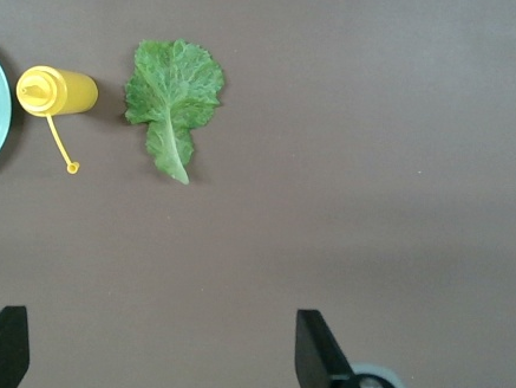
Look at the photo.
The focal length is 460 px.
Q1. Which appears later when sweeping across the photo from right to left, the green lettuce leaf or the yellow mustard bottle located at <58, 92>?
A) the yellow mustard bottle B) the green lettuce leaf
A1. A)

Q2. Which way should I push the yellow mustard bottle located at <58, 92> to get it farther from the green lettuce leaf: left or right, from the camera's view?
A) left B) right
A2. A)

